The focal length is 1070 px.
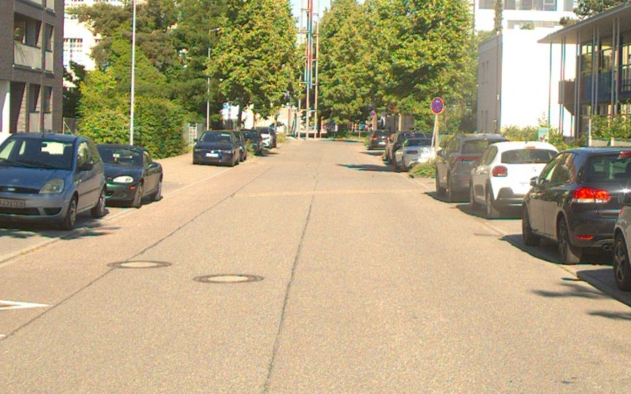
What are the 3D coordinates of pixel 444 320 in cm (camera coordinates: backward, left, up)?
(-937, -112, -102)

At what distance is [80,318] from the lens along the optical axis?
9.36 meters

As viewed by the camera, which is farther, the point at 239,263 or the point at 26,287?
the point at 239,263

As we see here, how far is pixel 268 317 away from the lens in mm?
9399

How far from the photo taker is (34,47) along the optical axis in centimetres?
5161

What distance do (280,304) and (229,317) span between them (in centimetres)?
83

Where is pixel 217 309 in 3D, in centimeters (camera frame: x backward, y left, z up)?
(-984, 90, -98)

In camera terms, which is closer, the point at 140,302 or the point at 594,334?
the point at 594,334

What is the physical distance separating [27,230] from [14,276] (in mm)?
5182

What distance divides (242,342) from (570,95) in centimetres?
5599

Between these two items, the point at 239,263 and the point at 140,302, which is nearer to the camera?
the point at 140,302

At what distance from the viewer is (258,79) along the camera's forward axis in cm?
5507

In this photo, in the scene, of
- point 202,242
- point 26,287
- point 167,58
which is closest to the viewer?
point 26,287

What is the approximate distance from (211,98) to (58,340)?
59929 millimetres

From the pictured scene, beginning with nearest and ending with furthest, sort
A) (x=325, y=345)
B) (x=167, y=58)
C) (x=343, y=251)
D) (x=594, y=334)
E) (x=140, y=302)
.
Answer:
(x=325, y=345), (x=594, y=334), (x=140, y=302), (x=343, y=251), (x=167, y=58)

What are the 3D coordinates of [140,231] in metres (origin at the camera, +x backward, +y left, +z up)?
(-17.46, 2.82, -0.53)

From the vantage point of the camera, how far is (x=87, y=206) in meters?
18.3

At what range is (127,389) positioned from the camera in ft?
22.4

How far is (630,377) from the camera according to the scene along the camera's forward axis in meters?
7.23

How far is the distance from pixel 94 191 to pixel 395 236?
17.5 feet

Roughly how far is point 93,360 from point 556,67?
69.9 m

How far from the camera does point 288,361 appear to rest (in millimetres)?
7626

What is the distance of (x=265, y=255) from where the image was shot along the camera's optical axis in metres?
14.2
